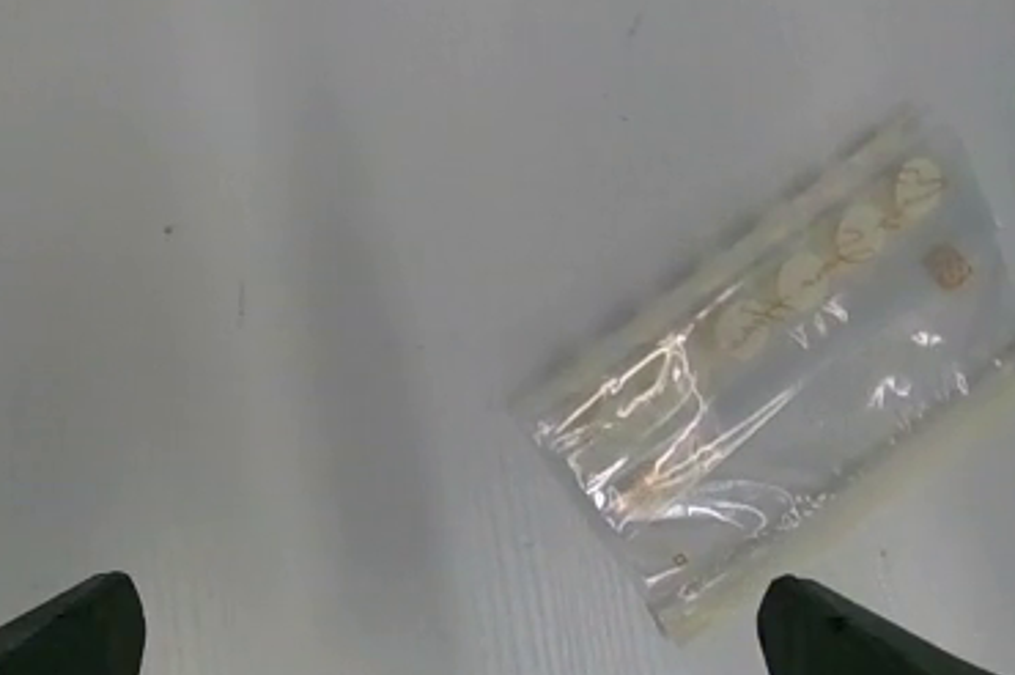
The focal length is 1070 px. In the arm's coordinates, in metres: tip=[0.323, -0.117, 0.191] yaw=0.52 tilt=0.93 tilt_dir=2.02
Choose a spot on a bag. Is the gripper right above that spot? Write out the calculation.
Bag: at (799, 380)
Going straight down, the gripper lands at: (406, 568)
Gap right in the image: about 0.125 m
Gap up in the image: about 0.062 m
Image right, in the arm's axes = (cos(yaw), sin(yaw)) = (cos(0.52), sin(0.52)) = (0.868, 0.497)
Image up, in the arm's axes = (-sin(yaw), cos(yaw)) = (-0.497, 0.868)
Move = gap right * image right + gap up * image up = 0.125 * (0.868, 0.497) + 0.062 * (-0.497, 0.868) = (0.078, 0.116) m
Target = tip + move = (0.323, -0.117) + (0.078, 0.116) = (0.401, -0.001) m
Distance to move = sqrt(0.078^2 + 0.116^2) = 0.140 m
Lined up (within 0.02 m)? 0.140 >= 0.02, so no
